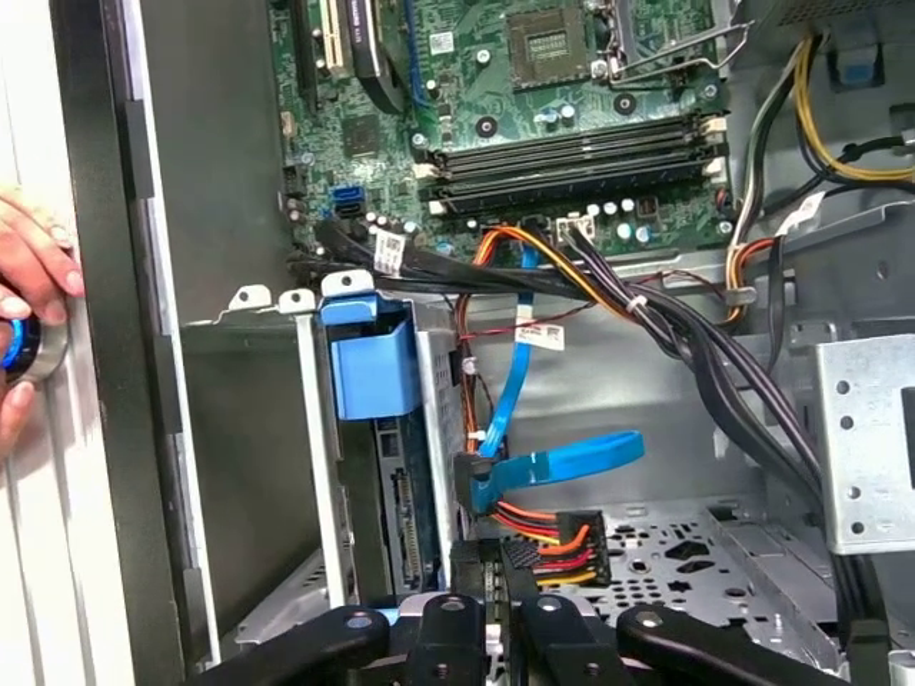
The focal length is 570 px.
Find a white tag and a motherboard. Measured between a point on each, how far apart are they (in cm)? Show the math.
White tag: at (389, 243), depth ≈ 25.1 cm
Motherboard: at (443, 120), depth ≈ 32.0 cm
Gap across the image ≈ 8.6 cm
Depth gap = 32.0 − 25.1 = 6.9 cm
Distance = √(gap across the image² + depth gap²) = √(8.6² + 6.9²) = 11.0 cm
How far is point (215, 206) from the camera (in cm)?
23.6
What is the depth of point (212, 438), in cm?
22.8
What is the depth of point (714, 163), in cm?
27.8
